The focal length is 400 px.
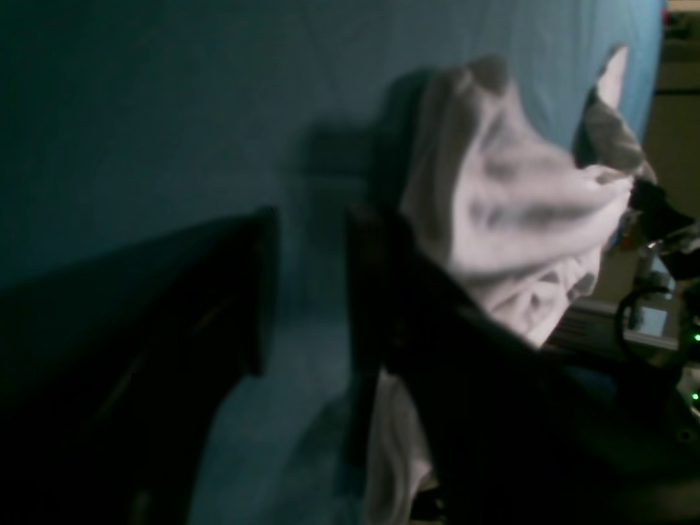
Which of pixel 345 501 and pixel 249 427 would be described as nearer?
pixel 249 427

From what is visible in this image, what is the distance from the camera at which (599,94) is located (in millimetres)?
455

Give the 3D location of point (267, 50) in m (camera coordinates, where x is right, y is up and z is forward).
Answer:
(-0.023, 0.058, 0.107)

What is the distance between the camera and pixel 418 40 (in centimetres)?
16.3

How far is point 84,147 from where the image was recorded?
0.08 metres

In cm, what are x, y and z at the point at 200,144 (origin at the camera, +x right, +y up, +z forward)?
(-3.7, 2.9, 9.6)

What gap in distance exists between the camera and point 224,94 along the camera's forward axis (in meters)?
0.10

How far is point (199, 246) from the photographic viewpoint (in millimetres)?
101

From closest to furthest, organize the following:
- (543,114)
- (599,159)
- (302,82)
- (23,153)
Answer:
(23,153)
(302,82)
(543,114)
(599,159)

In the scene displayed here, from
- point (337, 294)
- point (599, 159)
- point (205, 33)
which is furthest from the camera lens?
point (599, 159)

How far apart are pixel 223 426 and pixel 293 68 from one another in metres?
0.11

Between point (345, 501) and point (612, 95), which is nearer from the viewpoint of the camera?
point (345, 501)

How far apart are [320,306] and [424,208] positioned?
60 mm

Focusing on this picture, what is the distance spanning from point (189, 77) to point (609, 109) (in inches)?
19.42

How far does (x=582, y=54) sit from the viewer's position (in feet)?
1.23

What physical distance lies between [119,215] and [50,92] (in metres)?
0.03

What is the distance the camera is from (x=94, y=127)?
7.8 centimetres

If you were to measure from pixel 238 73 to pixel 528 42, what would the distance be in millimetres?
228

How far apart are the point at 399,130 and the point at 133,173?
106mm

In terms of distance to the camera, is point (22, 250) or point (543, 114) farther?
point (543, 114)

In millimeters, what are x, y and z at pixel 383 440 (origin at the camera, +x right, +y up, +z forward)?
(15, -79, 177)

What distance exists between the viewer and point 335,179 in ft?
0.46

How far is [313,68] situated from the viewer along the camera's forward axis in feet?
0.40
